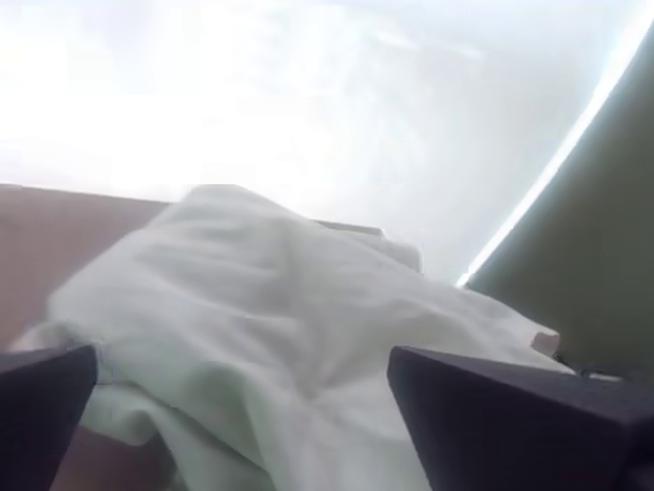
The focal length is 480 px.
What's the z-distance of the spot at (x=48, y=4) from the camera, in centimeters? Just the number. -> 36.4
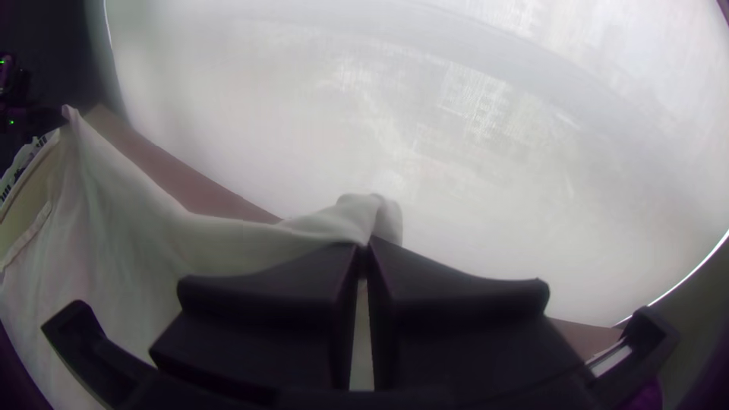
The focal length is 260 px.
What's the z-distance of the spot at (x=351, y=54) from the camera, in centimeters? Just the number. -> 31.1
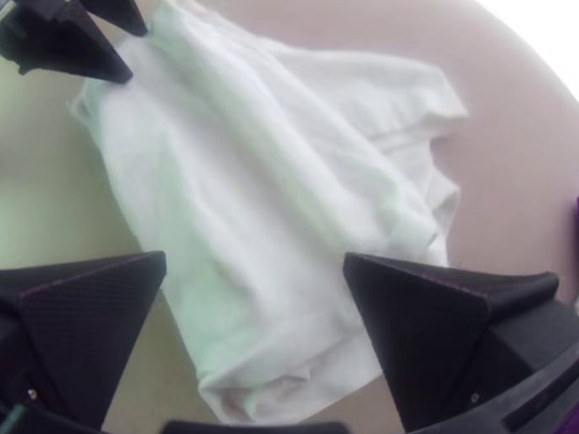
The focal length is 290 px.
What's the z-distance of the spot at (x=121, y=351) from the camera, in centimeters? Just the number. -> 7.1
